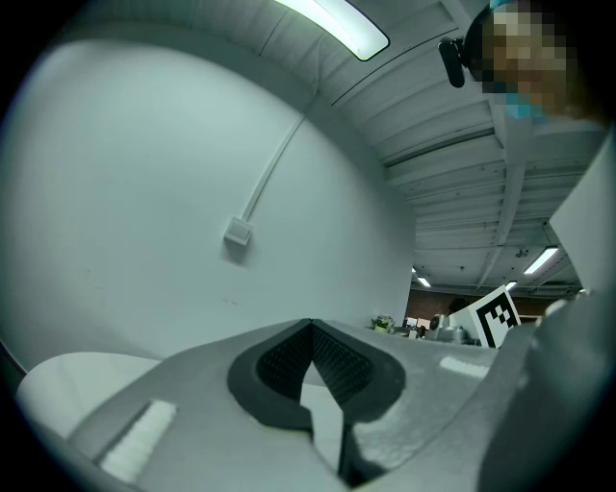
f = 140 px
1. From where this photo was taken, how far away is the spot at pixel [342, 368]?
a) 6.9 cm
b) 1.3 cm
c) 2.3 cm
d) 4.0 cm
a)
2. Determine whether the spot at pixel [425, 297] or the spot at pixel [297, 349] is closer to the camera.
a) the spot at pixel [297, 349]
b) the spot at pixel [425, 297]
a)
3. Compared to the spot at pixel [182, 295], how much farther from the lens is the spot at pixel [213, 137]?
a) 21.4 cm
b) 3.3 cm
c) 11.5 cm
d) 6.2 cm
d)
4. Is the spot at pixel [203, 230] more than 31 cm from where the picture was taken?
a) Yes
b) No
a)
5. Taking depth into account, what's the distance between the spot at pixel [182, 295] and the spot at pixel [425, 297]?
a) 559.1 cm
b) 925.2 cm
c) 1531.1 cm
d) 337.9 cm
a)
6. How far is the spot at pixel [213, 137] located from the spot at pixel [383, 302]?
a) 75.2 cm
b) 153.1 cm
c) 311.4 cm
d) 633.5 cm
b)
